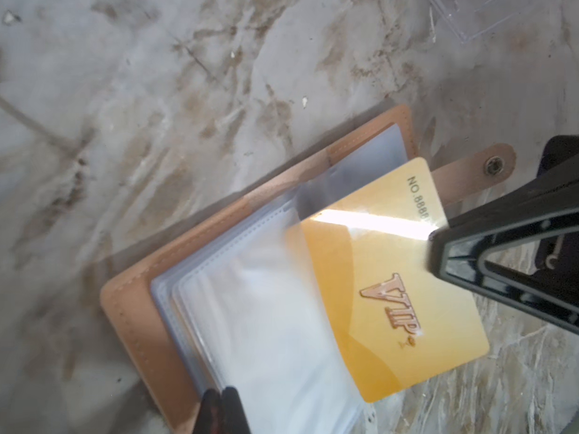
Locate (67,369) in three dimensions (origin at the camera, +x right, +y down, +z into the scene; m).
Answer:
(-0.062, 0.040, 0.077)

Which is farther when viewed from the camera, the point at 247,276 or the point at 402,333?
the point at 402,333

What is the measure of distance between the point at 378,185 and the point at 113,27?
9.9 cm

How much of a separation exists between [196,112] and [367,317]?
3.85 inches

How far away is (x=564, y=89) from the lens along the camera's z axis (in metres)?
0.34

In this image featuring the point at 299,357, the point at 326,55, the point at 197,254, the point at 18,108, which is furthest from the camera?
the point at 326,55

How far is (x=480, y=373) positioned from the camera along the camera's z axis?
0.24 metres

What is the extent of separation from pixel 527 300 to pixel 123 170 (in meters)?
0.15

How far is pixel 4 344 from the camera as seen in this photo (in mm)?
67

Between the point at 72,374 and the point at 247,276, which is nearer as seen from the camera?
the point at 72,374

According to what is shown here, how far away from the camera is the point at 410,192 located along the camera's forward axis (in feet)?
0.41

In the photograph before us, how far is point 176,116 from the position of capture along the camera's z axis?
0.326ft

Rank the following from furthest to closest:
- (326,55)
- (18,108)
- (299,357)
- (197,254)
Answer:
(326,55) → (299,357) → (197,254) → (18,108)

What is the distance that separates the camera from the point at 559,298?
13.0 centimetres

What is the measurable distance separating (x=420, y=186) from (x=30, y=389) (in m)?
0.14

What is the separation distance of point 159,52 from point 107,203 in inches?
1.90

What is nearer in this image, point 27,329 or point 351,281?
point 27,329

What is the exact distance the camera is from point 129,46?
9.0 cm

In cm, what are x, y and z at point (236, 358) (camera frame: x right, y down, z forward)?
(-1.9, 4.5, 10.5)

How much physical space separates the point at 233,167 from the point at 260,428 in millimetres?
87

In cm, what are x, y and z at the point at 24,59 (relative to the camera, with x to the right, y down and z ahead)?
(-6.9, -3.9, 7.1)

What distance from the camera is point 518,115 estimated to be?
27.6 cm

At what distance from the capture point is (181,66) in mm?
101
